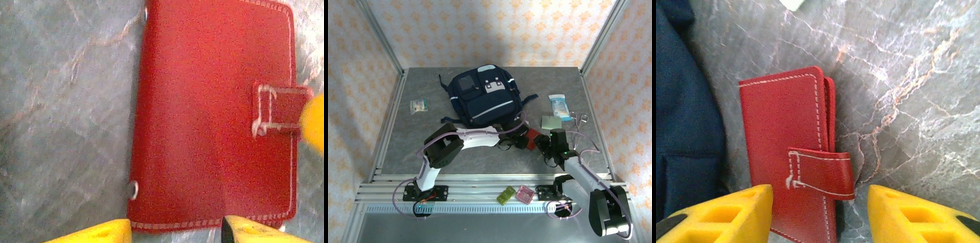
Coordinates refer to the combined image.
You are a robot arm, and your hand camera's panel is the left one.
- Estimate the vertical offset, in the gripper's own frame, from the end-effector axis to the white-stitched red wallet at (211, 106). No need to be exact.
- Up 0.03 metres.
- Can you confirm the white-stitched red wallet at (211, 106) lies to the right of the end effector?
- Yep.
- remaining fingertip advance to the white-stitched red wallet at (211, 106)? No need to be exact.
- Roughly 0.04 metres.
